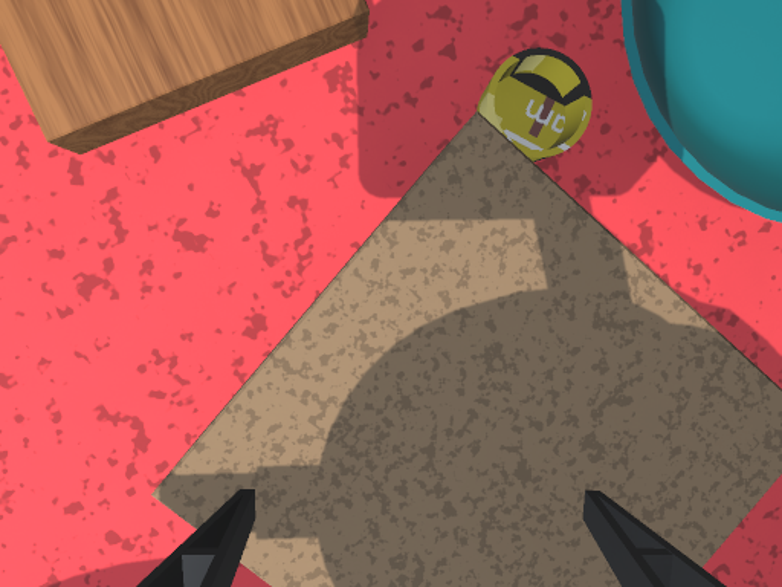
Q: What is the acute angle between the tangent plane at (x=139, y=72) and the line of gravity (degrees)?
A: 90 degrees.
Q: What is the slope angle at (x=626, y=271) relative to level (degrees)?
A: 0 degrees.
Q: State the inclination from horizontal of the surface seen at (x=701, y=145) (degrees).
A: 40 degrees.
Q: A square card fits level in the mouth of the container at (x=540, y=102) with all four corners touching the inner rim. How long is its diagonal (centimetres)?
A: 3 centimeters.
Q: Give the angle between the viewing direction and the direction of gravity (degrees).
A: 6 degrees.
